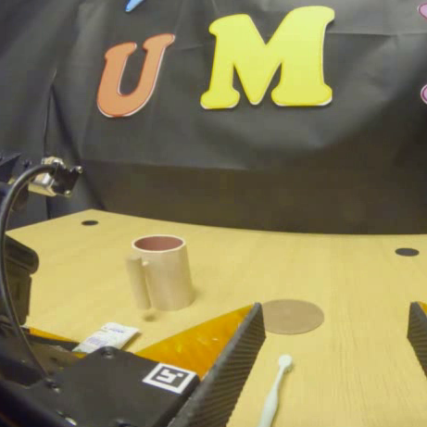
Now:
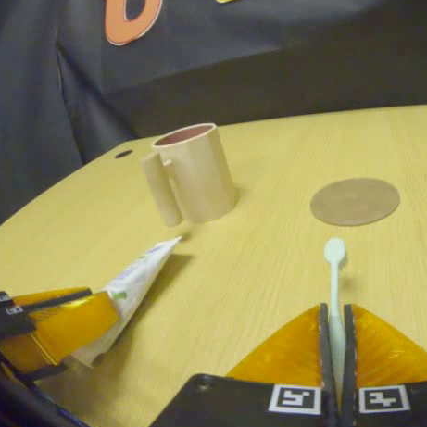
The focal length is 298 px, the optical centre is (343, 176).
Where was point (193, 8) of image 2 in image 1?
[179, 105]
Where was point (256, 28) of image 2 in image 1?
[230, 143]
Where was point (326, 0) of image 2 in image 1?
[294, 130]
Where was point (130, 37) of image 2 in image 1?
[118, 112]
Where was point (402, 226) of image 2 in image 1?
[321, 342]
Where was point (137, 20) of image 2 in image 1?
[129, 97]
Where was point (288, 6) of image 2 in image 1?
[261, 129]
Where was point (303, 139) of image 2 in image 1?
[253, 255]
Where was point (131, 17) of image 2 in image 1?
[124, 91]
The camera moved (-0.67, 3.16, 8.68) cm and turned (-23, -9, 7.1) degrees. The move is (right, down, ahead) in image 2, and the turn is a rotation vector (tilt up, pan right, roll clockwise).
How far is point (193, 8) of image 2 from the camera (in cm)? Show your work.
Match in image 1: (179, 105)
Lens distortion: too large to triangulate
Depth: about 56.1 cm
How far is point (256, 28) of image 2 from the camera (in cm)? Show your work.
Match in image 1: (230, 143)
Lens distortion: too large to triangulate
Depth: about 56.6 cm
